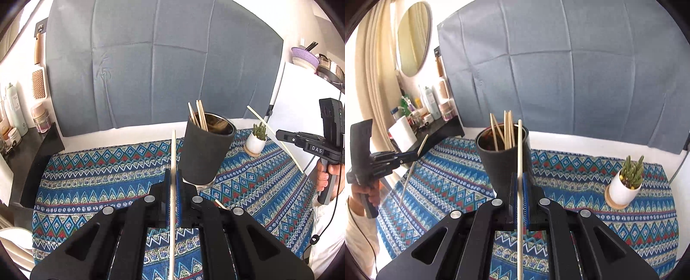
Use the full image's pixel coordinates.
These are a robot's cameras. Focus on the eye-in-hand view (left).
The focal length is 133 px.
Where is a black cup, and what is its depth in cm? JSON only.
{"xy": [204, 151], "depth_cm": 24.9}
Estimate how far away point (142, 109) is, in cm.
46.5
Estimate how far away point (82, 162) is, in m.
0.33
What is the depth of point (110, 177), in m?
0.31
